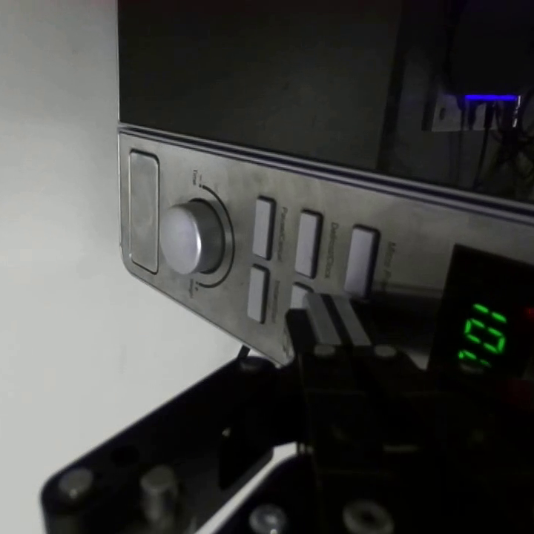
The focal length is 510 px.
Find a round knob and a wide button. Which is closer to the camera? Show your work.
Round knob: at (190, 237), depth ≈ 20.9 cm
Wide button: at (362, 260), depth ≈ 15.9 cm
Compare the depths: 15.9 < 20.9
Answer: wide button
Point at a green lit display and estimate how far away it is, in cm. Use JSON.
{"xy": [489, 322], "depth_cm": 13.3}
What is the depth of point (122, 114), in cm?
25.4
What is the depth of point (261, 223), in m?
0.191
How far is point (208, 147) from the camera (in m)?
0.208
